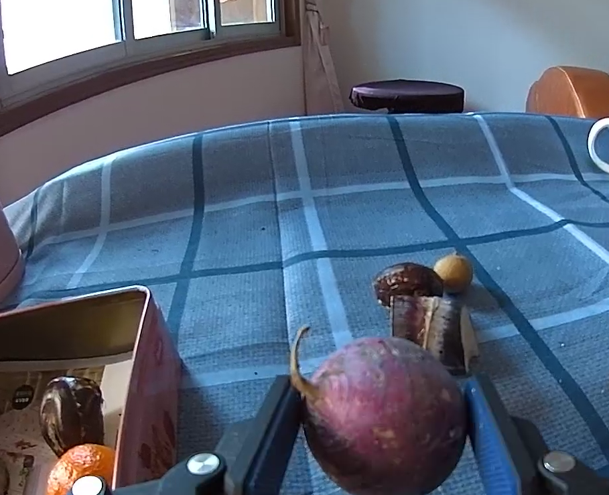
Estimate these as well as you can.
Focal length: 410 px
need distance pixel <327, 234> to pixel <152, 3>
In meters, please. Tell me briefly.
In the real scene, pixel <327, 234> and pixel <152, 3> are separated by 1.56 m, point to point.
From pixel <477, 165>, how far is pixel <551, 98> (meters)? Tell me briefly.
The distance from pixel <477, 165> to pixel <551, 98> is 1.34 m.
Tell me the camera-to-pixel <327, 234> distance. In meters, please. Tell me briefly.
Looking through the camera, pixel <327, 234> is about 0.32 m away.
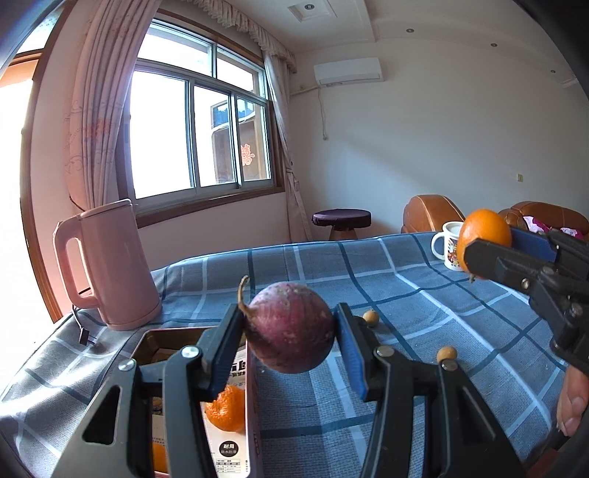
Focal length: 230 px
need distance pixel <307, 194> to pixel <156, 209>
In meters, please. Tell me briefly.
In the real scene, pixel <307, 194> and pixel <156, 209> are separated by 1.92 m, point to point.
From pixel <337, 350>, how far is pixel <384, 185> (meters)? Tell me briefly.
The distance from pixel <337, 350> to pixel <384, 185> is 2.47 m.
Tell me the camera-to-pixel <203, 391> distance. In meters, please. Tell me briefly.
Looking through the camera, pixel <203, 391> is about 0.06 m away.
